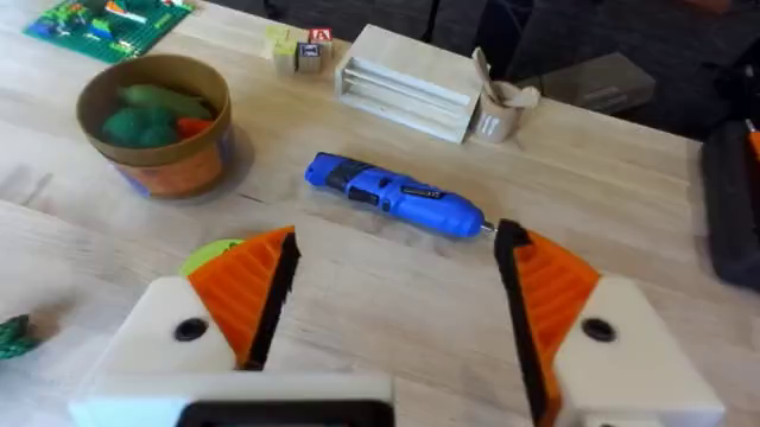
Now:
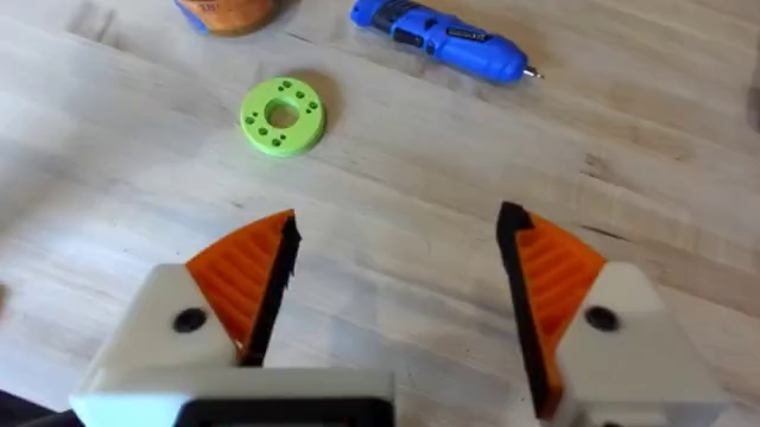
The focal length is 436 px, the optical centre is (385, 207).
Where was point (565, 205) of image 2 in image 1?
hidden
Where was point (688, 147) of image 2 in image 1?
[653, 298]
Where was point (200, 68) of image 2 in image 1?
[137, 231]
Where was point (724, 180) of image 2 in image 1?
[697, 332]
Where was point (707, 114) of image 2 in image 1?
[662, 263]
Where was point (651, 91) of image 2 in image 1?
[605, 242]
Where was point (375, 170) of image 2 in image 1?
[330, 339]
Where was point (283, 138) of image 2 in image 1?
hidden
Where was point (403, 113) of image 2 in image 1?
[359, 273]
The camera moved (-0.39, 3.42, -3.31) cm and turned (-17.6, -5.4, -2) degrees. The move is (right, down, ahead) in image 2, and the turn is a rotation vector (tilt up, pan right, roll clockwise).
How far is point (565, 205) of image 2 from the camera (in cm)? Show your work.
Same point in image 1: hidden, so can't triangulate
Depth by eye ≈ 48.0 cm
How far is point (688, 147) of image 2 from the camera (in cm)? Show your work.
Same point in image 1: (653, 298)
Lens distortion: small
With the camera's turn undone = (653, 298) rotated by (17.6, 5.4, 2) degrees = (706, 174)
Parallax in y = 174 − 147 = 27 px
Pixels from centre = 174 − 207 = -33 px
Depth = (focal length × move down − pixels from centre × move ahead) / parallax = (436 × 3.42 − (-33) × (-3.31)) / 27 = (1491.12 − 109.23) / 27 = 1381.89 / 27 = 51.2 cm
